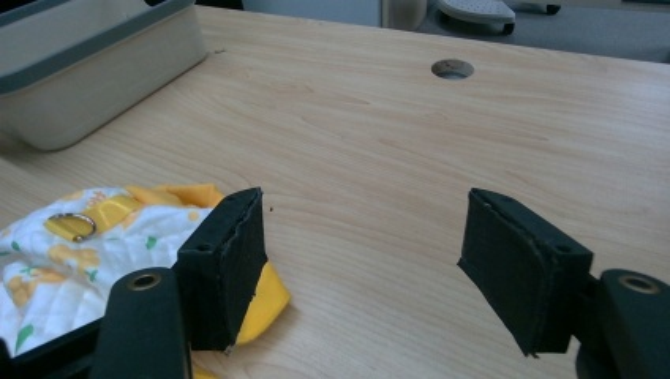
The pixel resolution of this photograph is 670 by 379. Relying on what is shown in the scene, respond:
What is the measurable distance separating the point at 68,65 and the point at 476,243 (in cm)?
41.1

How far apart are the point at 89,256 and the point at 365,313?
0.16m

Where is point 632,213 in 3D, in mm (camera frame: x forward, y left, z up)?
(251, -220, -18)

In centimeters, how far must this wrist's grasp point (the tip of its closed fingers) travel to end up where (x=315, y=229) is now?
15.8

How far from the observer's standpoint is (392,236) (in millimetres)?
256

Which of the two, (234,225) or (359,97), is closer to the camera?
(234,225)

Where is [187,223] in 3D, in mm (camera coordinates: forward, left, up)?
(215, 92, -22)

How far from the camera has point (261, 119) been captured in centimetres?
37.5

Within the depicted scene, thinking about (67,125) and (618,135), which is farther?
(67,125)

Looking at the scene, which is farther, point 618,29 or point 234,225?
point 618,29

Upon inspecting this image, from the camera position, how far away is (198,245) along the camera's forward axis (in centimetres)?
6.9

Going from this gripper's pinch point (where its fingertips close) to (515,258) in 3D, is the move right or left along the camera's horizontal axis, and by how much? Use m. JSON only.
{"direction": "right", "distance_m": 0.032}

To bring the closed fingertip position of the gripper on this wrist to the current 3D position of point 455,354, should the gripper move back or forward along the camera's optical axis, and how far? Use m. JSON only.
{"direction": "forward", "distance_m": 0.084}

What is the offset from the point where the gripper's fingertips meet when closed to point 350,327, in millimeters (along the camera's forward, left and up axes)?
(101, -1, -80)

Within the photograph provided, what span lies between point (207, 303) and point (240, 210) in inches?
0.94

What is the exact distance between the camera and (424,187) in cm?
28.6

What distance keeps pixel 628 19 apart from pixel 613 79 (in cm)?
176.0

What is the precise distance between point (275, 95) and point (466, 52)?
0.809ft

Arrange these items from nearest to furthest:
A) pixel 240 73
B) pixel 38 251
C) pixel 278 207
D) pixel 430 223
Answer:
pixel 38 251 < pixel 430 223 < pixel 278 207 < pixel 240 73

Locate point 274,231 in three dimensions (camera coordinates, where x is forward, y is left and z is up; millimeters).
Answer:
(268, 47, -33)

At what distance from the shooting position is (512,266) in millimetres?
77

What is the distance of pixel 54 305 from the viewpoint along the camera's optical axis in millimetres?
172

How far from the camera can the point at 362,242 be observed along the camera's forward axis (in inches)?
10.02

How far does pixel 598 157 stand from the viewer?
0.29 m

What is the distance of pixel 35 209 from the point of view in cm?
31.1

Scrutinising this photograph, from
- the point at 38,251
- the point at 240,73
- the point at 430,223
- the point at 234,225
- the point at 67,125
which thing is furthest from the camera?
the point at 240,73

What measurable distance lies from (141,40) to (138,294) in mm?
427
